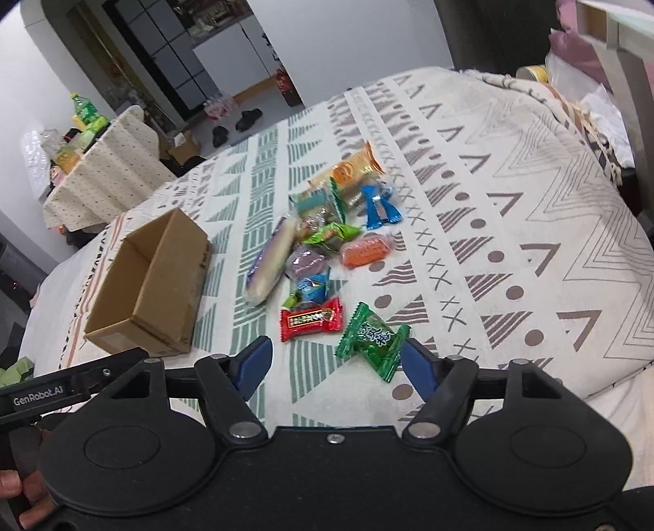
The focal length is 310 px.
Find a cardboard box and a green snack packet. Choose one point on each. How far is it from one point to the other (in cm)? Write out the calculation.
Cardboard box: at (148, 297), depth: about 31.4 cm
Green snack packet: at (332, 235), depth: about 34.9 cm
Offset in the image plane: about 23.2 cm
Depth offset = 34.9 - 31.4 = 3.5 cm
Total distance = sqrt(offset in the image plane^2 + depth offset^2) = sqrt(23.2^2 + 3.5^2) = 23.5 cm
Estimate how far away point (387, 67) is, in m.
1.353
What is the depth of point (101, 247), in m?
0.771
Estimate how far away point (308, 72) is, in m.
1.348
